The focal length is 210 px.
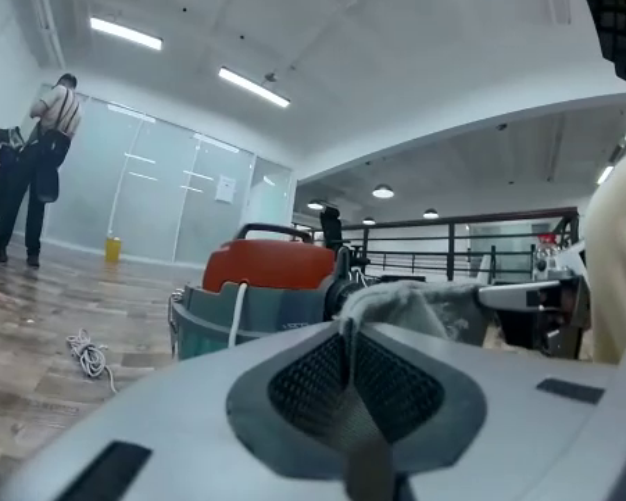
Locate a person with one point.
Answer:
[38,165]

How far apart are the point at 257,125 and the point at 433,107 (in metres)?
3.511

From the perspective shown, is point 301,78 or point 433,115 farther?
point 301,78

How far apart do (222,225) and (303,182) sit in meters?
2.048

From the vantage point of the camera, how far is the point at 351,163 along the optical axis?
350.4cm

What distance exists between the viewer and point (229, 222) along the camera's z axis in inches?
154.83

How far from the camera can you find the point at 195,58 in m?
2.727

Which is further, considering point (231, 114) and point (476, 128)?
point (231, 114)

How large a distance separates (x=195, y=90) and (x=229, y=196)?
7.269ft

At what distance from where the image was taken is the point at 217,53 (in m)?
2.677

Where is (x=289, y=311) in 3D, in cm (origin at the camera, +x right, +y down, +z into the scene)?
(-3.0, 7.7, 26.8)

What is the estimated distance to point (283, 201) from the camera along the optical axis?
4692 mm

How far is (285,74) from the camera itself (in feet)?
10.394

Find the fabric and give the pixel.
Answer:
(419, 308)

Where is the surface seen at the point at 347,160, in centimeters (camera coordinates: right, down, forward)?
(59.8, -162.1, 349.1)

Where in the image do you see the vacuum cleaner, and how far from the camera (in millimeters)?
[268,271], 273 millimeters

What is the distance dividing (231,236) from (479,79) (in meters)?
4.760

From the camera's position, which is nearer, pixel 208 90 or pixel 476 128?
pixel 476 128

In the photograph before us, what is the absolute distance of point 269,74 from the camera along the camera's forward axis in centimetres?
241.0

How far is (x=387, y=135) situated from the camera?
9.186 ft
